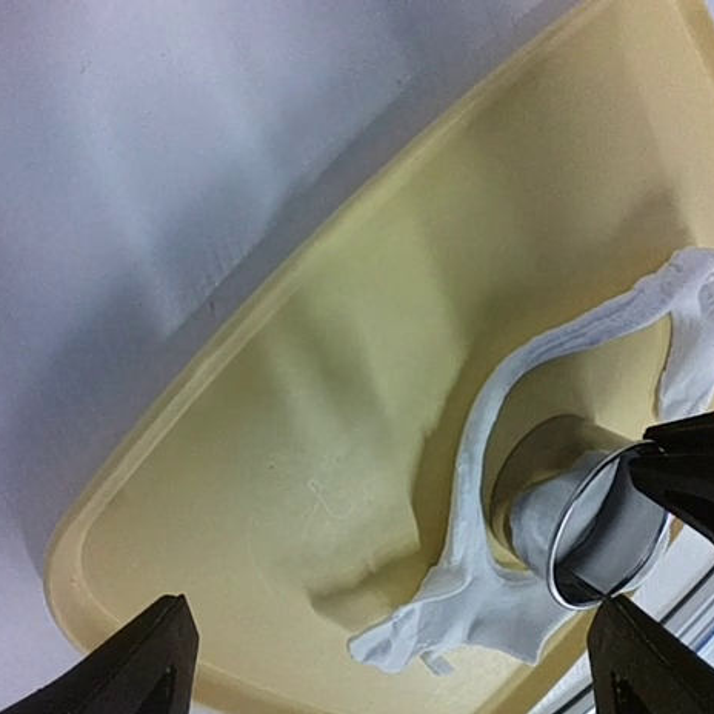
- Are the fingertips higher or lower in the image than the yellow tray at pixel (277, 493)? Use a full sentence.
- In the image, the fingertips appear lower than the yellow tray at pixel (277, 493).
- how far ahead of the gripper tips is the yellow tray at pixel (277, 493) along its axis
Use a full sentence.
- The forward offset of the yellow tray from the gripper's fingertips along the gripper's axis is 45mm.
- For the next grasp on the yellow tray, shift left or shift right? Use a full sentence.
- Measured against the claw, the yellow tray lies left.
